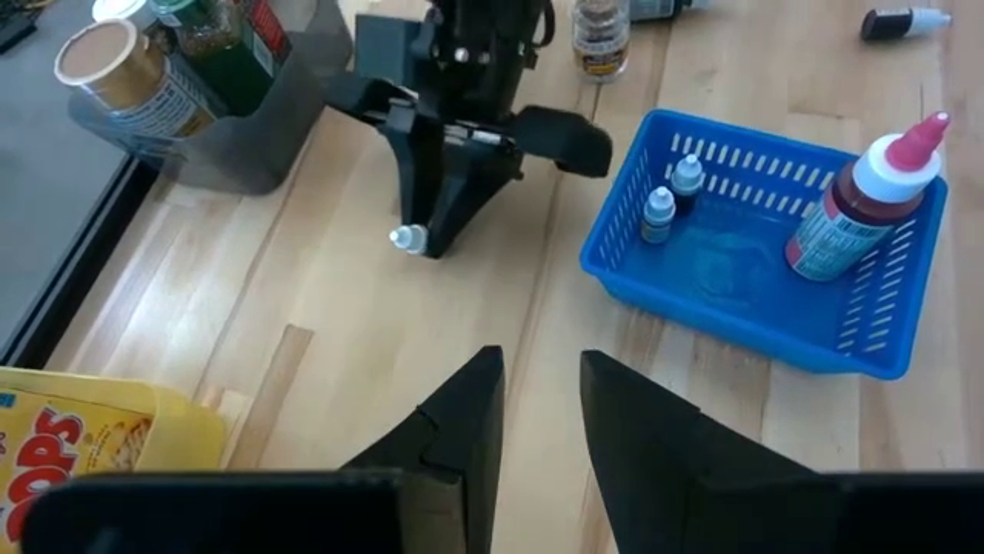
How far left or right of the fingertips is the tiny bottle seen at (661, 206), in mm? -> Best guess: 84 mm to the right.
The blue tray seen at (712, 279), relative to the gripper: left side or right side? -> right
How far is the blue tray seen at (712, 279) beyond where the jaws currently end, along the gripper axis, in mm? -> Approximately 191 mm.
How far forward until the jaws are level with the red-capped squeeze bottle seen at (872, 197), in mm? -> About 122 mm along the axis.
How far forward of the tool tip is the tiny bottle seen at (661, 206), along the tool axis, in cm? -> I'd say 18.6 cm.
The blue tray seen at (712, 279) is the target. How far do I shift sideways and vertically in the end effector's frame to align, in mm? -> Move the gripper 122 mm to the right and 47 mm down.
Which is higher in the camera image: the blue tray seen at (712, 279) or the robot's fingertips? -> In the camera image, the blue tray seen at (712, 279) appears higher than the robot's fingertips.
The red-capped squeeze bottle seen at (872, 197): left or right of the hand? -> Right, I think.
